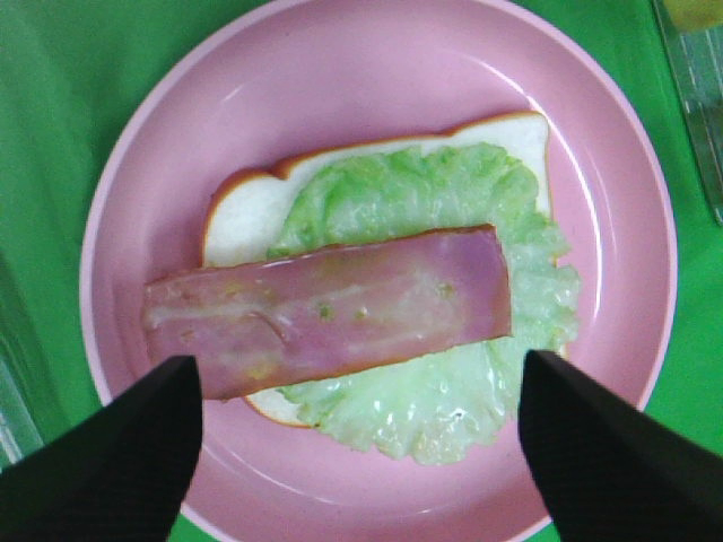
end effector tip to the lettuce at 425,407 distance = 9 cm
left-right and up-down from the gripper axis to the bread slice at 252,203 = 3 cm left and 2 cm up
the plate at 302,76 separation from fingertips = 12 cm
